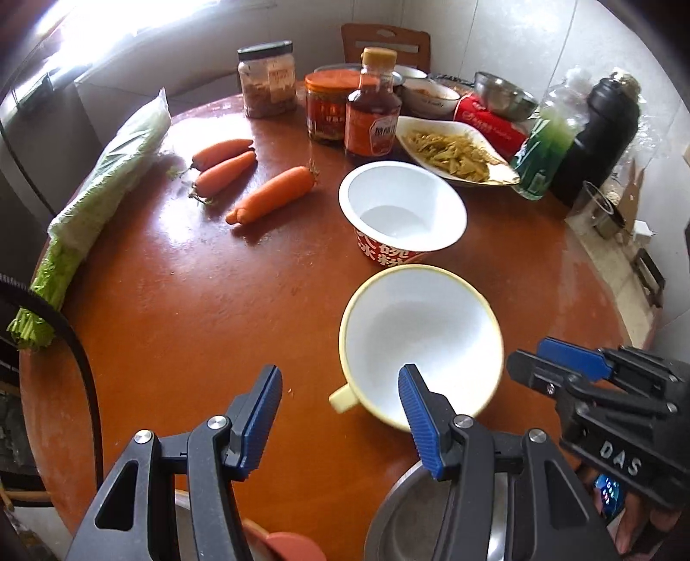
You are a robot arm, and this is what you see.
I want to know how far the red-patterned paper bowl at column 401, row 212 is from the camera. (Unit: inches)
Approximately 10.2 in.
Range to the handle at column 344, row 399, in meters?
It's roughly 0.150 m from the lens.
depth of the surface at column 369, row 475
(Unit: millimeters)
The depth is 161 mm.
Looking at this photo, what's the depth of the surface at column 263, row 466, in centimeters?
About 16.0 cm from the camera.
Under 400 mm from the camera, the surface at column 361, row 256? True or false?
true
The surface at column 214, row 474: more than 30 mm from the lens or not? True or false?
true
